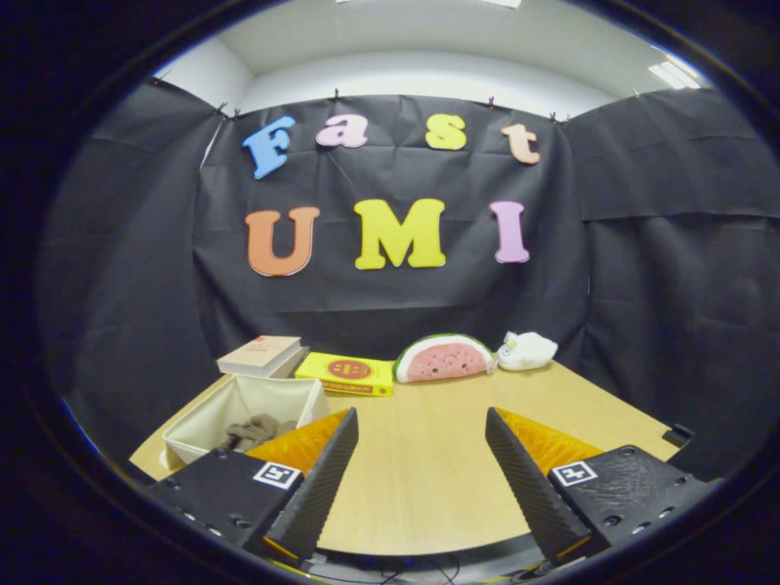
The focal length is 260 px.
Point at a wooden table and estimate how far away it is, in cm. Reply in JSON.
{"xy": [422, 487], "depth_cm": 30.8}
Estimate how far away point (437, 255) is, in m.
1.04
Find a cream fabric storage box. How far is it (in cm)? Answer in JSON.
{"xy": [243, 410], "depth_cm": 37.4}
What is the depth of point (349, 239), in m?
1.00
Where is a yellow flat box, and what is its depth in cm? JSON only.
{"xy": [346, 374], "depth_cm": 67.3}
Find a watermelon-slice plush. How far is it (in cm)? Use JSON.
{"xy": [444, 358], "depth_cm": 73.4}
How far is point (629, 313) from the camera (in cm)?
86.9
